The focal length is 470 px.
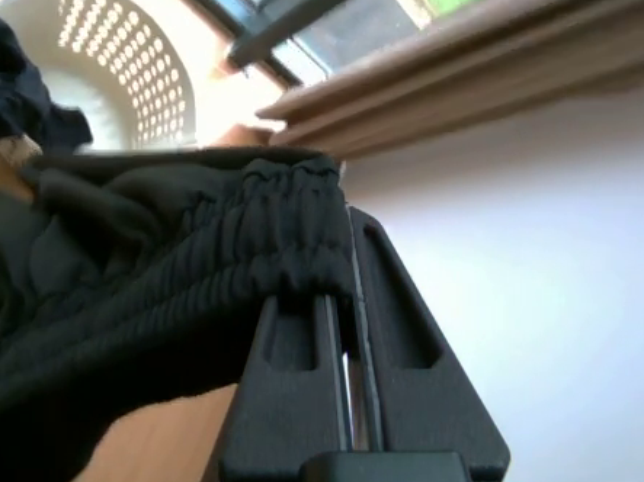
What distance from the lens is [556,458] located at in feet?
2.44

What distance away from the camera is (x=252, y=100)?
1407 millimetres

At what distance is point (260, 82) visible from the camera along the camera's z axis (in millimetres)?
1429

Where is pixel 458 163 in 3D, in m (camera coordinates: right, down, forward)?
(0.339, -0.194, 1.196)

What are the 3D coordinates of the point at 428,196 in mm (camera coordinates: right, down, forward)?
(267, -112, 1211)

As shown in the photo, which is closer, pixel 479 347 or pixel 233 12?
pixel 479 347

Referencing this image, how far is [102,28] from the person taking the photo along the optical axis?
1029 mm

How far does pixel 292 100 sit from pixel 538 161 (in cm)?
68.3

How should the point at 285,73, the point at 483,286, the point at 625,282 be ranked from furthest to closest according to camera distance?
1. the point at 285,73
2. the point at 483,286
3. the point at 625,282

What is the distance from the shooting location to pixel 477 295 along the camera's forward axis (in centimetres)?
96.6

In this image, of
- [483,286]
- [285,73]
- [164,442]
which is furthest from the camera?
[285,73]

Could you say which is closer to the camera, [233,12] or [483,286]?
[483,286]

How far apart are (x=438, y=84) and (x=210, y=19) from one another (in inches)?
27.19

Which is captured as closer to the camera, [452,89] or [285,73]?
[452,89]

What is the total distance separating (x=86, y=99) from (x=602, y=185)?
1.14 metres

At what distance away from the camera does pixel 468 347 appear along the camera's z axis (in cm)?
93.0

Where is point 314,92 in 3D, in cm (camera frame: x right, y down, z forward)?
(-2.1, -40.8, 129.7)

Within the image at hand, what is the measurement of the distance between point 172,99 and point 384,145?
643mm

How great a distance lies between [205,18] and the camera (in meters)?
1.32

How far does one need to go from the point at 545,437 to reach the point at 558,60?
2.227 ft

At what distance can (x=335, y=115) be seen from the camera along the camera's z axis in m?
1.30

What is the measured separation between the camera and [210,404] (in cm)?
127.8

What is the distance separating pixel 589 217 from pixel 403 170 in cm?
53.5
